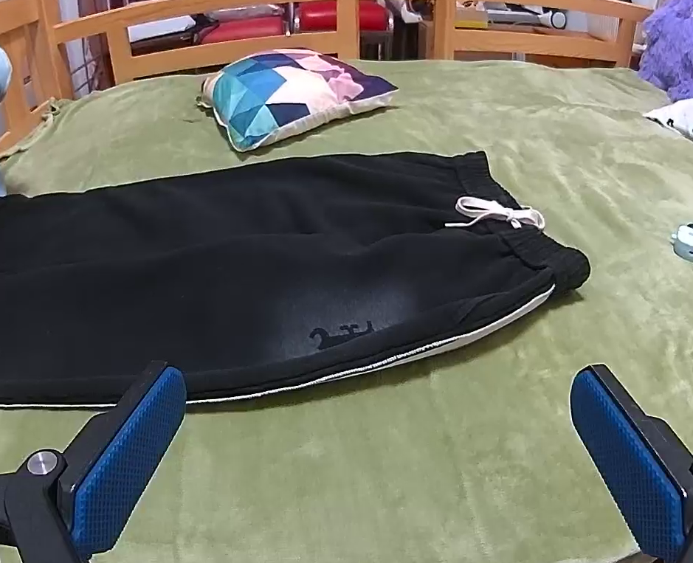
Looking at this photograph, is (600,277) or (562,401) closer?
(562,401)

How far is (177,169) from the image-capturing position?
2.426ft

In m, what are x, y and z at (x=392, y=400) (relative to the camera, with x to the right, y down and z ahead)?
(0.039, 0.104, 0.388)

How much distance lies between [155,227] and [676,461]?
63.4 centimetres

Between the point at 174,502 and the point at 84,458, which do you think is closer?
the point at 84,458

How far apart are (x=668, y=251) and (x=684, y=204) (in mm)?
177

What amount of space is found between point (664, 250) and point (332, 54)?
987 mm

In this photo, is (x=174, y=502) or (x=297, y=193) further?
(x=297, y=193)

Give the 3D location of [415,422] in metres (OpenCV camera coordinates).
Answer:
(0.056, 0.120, 0.368)

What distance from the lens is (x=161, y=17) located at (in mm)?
996

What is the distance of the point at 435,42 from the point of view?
113.4 cm

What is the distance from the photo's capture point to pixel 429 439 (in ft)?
1.16

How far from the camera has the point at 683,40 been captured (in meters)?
0.90

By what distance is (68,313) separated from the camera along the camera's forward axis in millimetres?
453

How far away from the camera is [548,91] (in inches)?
40.07

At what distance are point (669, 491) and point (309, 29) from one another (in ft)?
6.61

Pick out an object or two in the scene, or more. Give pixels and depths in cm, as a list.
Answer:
- purple plush toy [691, 44]: 88.0 cm

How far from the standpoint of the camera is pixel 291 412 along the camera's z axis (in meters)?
0.38
